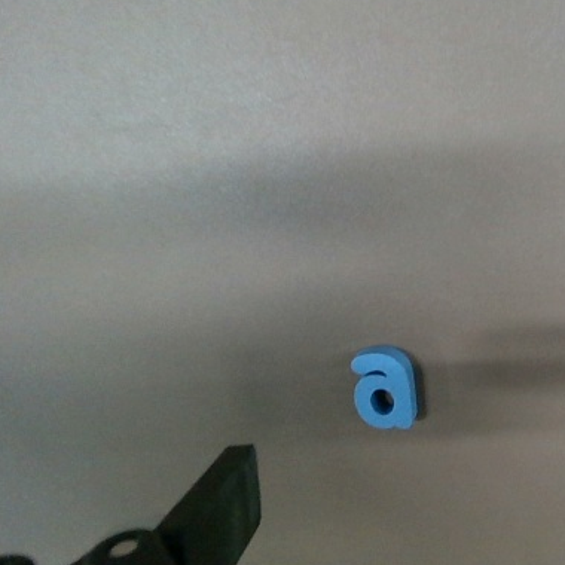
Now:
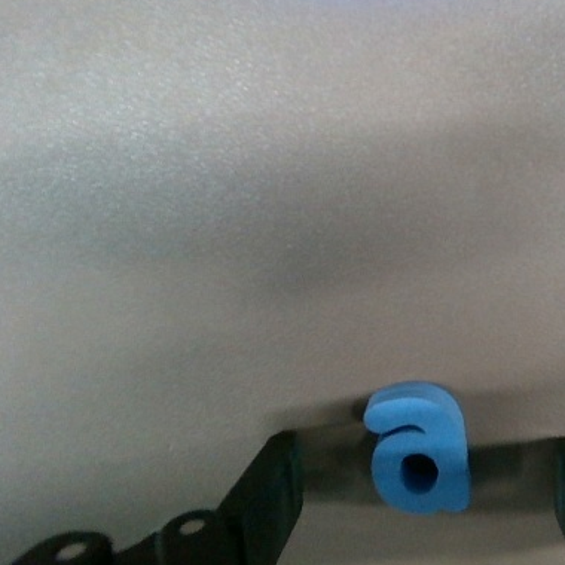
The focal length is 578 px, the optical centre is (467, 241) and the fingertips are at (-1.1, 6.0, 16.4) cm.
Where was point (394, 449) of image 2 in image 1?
[367, 385]
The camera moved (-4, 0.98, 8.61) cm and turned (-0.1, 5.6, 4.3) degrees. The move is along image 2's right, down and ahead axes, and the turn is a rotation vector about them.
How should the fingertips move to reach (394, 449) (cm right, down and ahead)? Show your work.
Match in image 1: (367, 385)
Lens distortion: small
Corrected for the turn = (367, 385) rotated by (0.1, -5.6, -4.3) degrees = (319, 396)
Disparity in x = 319 - 394 = -75 px
Pixels from centre = 319 - 467 = -148 px
Depth = (focal length × move right - pixels from centre × move ahead) / disparity = (578 × (-4) - (-148) × 8.61) / (-75) = (-2312 - (-1274.28)) / (-75) = -1037.72 / (-75) = 13.8 cm
Right of the camera = (x - centre x) × depth / focal length = (394 - 467) × 13.8 / 578 = -1.7 cm
Down from the camera = (y - centre y) × depth / focal length = (449 - 241) × 13.8 / 578 = 5.0 cm
Offset = (right, down, depth) - fingertips = (-1.7, 5.0, 13.8) - (-1.1, 6.0, 16.4) = (-0.6, -1.0, -2.6) cm
Between the fingers? maybe
